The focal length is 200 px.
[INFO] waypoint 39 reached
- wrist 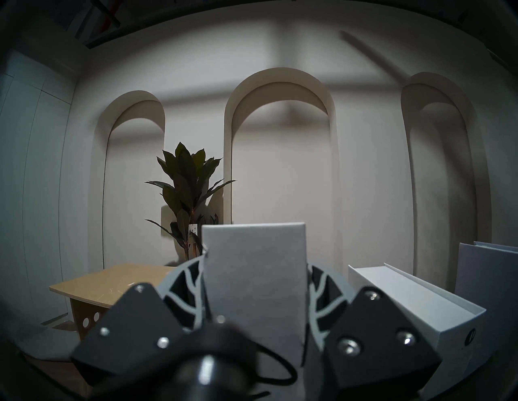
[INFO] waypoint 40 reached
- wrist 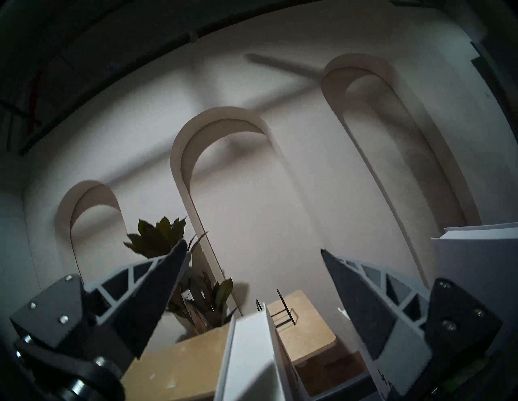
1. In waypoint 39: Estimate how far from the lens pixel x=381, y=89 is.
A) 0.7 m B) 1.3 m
B) 1.3 m
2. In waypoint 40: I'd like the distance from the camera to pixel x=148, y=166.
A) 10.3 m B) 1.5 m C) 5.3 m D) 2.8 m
B) 1.5 m
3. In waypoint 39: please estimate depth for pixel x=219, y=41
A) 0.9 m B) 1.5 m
B) 1.5 m
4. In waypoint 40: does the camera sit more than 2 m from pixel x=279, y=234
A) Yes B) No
B) No
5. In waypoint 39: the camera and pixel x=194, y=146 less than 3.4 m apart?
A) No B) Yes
B) Yes
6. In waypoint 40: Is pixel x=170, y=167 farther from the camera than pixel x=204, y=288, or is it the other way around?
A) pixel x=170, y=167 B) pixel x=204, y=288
A) pixel x=170, y=167
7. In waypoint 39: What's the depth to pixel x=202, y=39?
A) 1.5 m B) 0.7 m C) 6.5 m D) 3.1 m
A) 1.5 m
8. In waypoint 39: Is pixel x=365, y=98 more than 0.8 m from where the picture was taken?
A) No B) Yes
B) Yes
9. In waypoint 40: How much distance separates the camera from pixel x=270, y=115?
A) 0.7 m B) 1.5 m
B) 1.5 m
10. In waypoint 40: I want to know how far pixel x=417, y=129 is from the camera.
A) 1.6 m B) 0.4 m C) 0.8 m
A) 1.6 m
